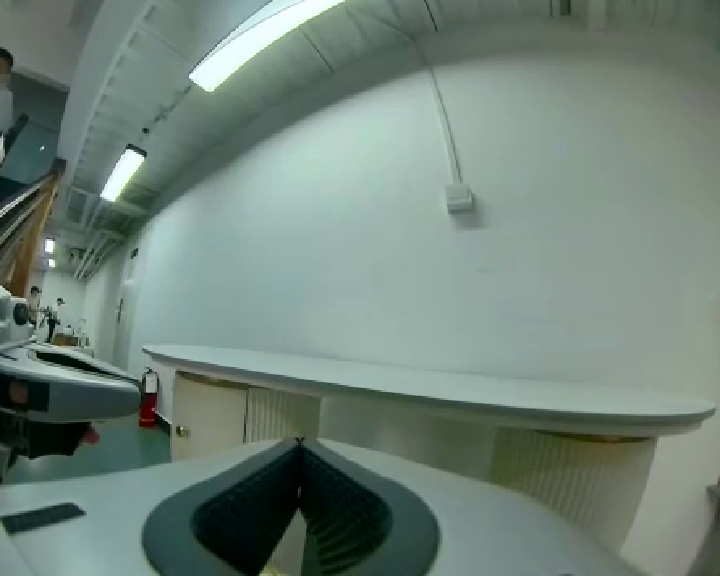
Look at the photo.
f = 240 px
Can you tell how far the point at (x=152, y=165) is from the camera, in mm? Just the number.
2003
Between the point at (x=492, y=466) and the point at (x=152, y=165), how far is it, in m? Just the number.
3.458
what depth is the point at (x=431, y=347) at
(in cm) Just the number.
75.8
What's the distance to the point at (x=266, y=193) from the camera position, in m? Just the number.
1.318
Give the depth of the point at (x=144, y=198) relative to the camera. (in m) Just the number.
2.441
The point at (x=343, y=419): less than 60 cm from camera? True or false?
False.
